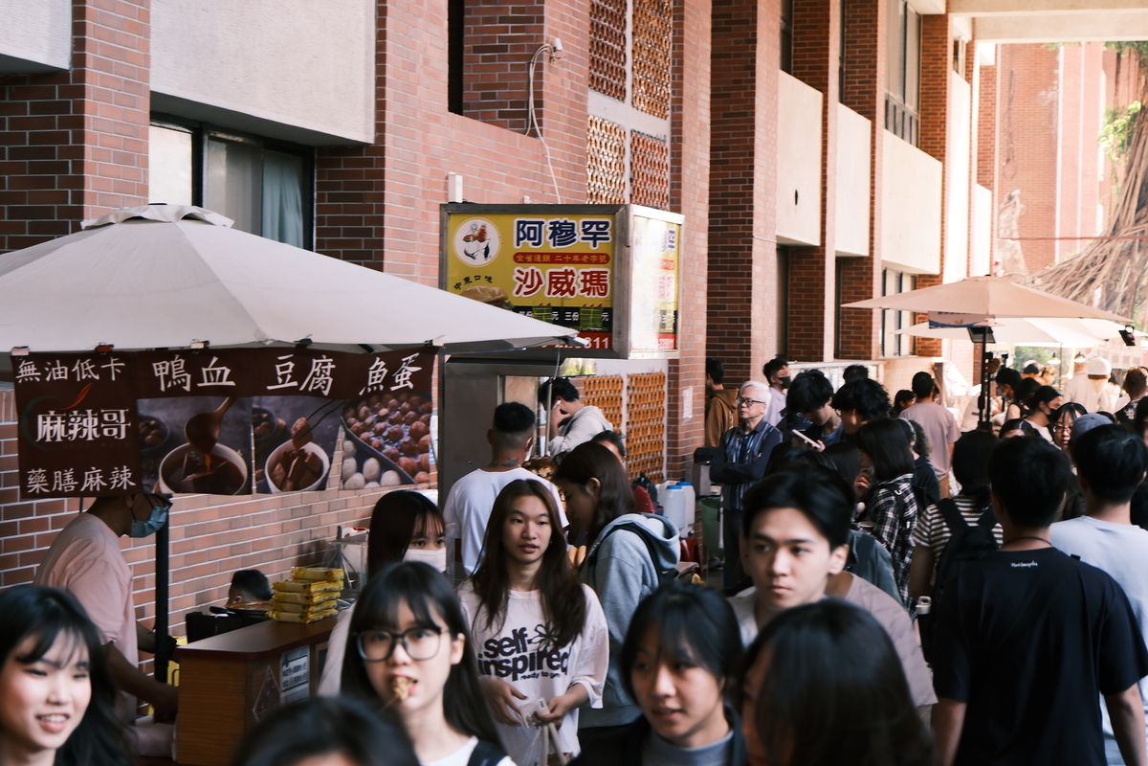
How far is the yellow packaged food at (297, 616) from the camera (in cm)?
671.4
